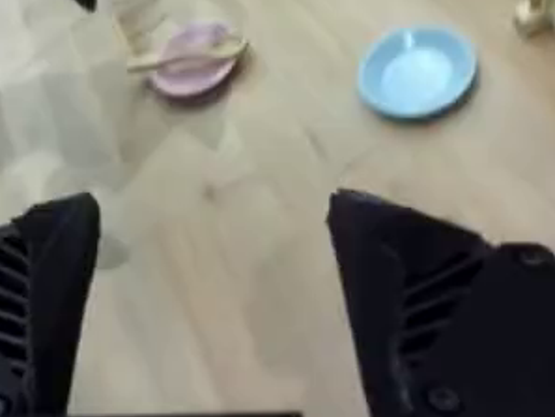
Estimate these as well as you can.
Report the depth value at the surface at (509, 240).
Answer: 40.9 centimeters
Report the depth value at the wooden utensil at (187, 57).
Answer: 55.9 centimeters
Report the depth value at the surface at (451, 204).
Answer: 43.2 centimeters
